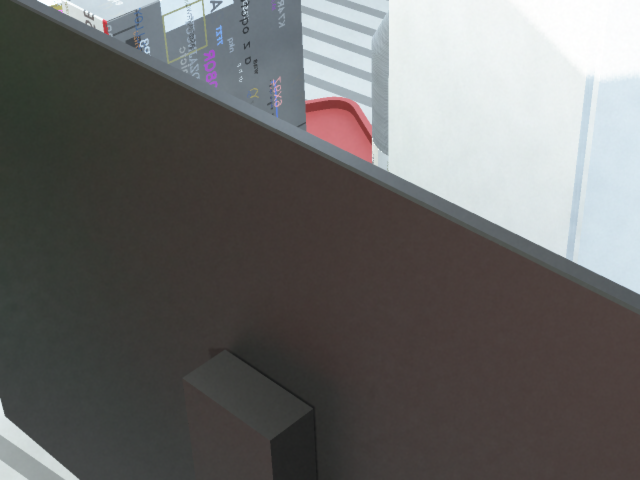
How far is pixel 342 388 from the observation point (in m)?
0.484

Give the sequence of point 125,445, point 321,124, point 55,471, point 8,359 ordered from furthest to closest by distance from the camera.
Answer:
point 321,124, point 55,471, point 8,359, point 125,445

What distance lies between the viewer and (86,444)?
0.716 meters

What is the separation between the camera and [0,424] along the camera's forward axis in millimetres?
898

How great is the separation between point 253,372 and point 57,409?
242 millimetres

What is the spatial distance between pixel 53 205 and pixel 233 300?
0.135m

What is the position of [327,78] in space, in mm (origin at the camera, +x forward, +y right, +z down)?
(1307, 8, -175)

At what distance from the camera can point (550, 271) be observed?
369mm

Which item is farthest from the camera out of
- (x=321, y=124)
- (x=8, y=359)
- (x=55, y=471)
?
(x=321, y=124)

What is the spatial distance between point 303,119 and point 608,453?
616 mm

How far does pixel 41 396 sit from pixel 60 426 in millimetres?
22

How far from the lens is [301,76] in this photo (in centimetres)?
94.8

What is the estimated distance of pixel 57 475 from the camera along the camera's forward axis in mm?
856

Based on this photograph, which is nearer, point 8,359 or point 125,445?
point 125,445

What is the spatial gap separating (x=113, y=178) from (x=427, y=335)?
18.4 cm

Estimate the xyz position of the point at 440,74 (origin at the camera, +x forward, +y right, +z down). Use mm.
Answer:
(640, 64, -88)

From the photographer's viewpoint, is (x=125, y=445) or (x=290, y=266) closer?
(x=290, y=266)

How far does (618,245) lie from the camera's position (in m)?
0.522

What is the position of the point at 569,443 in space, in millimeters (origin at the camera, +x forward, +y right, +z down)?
(399, 82, 67)

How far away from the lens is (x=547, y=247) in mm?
541

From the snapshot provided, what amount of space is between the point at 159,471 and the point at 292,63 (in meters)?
0.388

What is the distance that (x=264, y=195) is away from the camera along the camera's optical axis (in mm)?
462

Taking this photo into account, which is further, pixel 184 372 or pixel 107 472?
pixel 107 472
